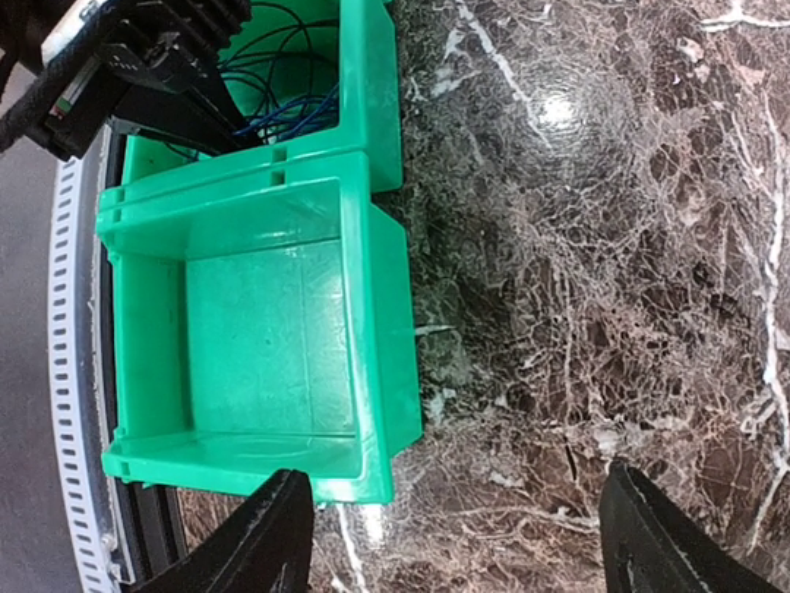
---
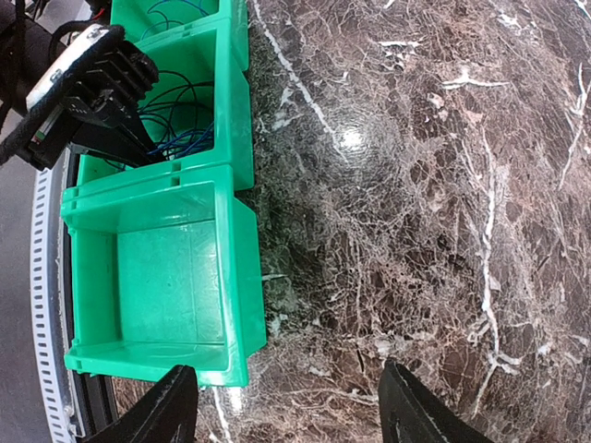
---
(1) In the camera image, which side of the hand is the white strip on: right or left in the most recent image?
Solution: left
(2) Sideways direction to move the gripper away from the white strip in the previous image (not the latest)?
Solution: right
